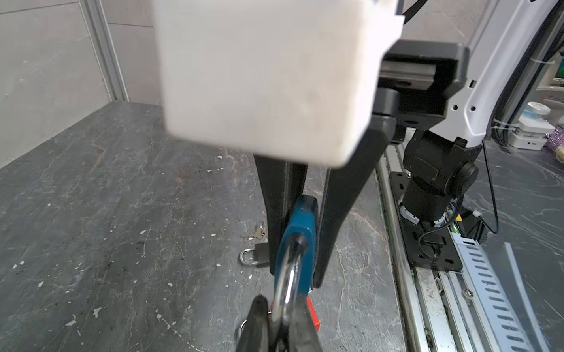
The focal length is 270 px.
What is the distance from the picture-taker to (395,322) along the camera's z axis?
32.2cm

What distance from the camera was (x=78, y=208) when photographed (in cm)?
43.2

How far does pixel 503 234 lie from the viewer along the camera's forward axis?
0.43 metres

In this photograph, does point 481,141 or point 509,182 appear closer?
point 481,141

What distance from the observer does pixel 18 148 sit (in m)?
0.54

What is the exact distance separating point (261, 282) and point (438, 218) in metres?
0.28

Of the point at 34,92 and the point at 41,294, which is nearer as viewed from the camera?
the point at 41,294

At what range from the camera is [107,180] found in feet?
1.59

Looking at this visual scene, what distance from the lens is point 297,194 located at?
0.429 ft

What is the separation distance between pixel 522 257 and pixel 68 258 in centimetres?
64.3

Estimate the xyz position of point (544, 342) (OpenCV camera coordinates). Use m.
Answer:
(0.295, 0.175, 0.310)

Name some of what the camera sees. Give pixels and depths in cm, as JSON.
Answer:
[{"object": "blue padlock", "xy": [305, 251], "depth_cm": 10.2}]

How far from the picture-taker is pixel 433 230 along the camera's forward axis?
16.10 inches

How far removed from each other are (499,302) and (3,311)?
23.36 inches

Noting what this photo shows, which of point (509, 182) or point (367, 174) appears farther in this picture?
point (509, 182)

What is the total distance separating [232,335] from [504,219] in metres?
0.47

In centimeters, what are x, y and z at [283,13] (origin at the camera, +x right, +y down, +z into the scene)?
(0.0, -1.9, 3.2)

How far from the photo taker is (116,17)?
66.7cm
